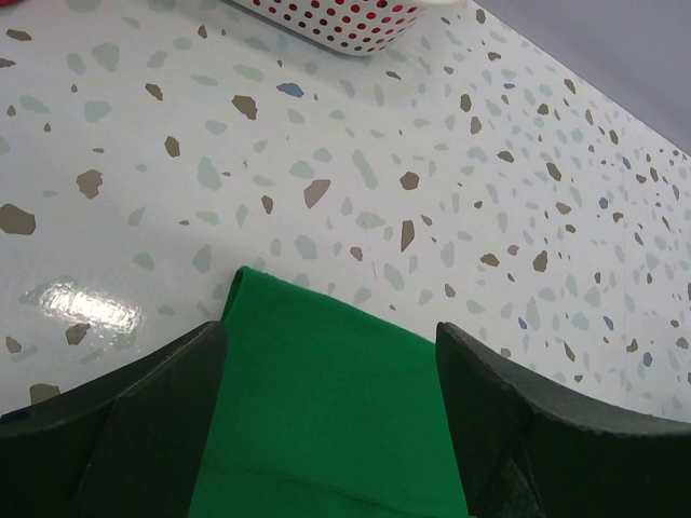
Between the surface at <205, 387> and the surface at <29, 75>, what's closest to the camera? The surface at <205, 387>
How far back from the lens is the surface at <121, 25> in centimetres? 25.9 cm
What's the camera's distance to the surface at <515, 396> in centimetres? 8.1 cm
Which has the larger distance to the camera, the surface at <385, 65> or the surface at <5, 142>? The surface at <385, 65>
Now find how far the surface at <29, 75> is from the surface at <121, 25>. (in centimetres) 6.3 cm
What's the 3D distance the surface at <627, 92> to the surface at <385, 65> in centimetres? 34.9 cm
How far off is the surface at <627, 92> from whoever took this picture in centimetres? 50.6 cm
